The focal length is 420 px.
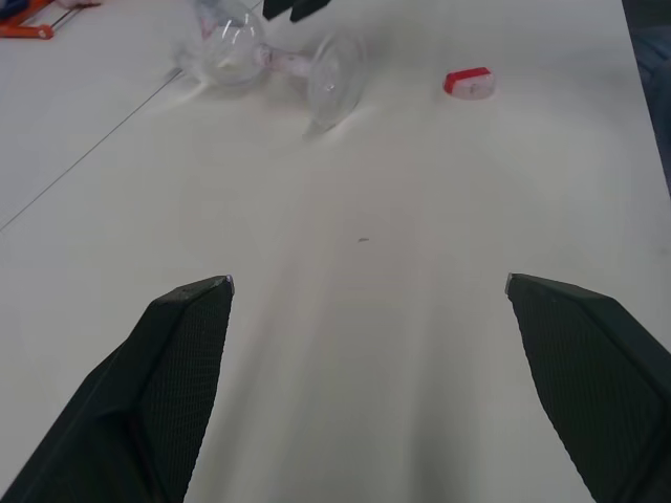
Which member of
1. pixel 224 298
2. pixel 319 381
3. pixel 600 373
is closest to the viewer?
pixel 600 373

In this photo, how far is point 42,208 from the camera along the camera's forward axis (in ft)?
0.848

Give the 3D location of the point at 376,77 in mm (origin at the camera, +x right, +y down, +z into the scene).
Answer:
(33, -143, 334)

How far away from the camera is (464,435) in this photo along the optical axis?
158 mm

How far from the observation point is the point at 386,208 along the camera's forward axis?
0.783 ft

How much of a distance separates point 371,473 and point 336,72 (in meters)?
0.256

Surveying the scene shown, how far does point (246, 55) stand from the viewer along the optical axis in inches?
12.24

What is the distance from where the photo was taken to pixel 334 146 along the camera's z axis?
280mm

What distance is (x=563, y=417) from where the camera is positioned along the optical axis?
79 mm

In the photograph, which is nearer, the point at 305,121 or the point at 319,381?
the point at 319,381

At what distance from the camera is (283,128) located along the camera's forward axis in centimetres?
29.7

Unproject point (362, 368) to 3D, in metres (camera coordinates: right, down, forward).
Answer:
(0.011, 0.049, 0.178)

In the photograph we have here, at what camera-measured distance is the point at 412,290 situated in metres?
0.202

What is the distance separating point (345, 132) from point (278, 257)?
0.117 meters

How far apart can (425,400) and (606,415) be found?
107mm

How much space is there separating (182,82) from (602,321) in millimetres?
368

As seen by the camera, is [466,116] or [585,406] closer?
[585,406]

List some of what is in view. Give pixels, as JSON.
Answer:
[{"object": "wine glass", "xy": [263, 58]}]
